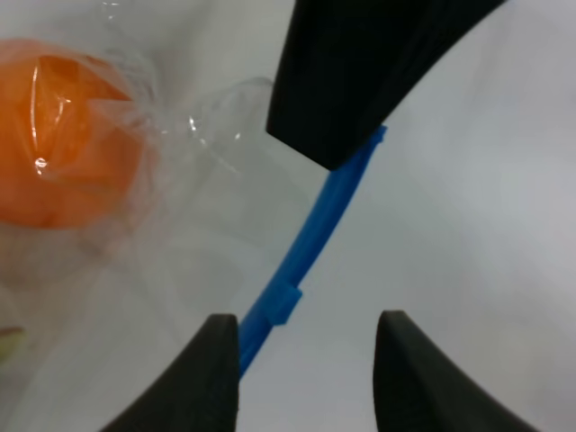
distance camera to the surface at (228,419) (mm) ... 109
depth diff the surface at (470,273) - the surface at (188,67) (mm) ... -42
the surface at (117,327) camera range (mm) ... 224
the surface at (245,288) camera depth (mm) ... 227
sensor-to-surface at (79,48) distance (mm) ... 273
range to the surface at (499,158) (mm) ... 236
